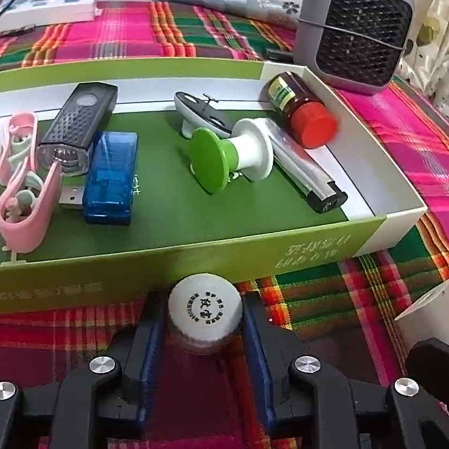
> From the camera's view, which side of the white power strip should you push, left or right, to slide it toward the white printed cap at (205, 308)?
left
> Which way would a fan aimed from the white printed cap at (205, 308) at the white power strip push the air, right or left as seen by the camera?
left
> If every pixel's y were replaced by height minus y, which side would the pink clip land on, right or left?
left
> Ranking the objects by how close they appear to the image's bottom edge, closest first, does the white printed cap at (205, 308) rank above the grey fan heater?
yes
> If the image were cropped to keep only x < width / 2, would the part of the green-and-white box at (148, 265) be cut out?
no
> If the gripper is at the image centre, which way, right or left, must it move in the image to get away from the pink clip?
right
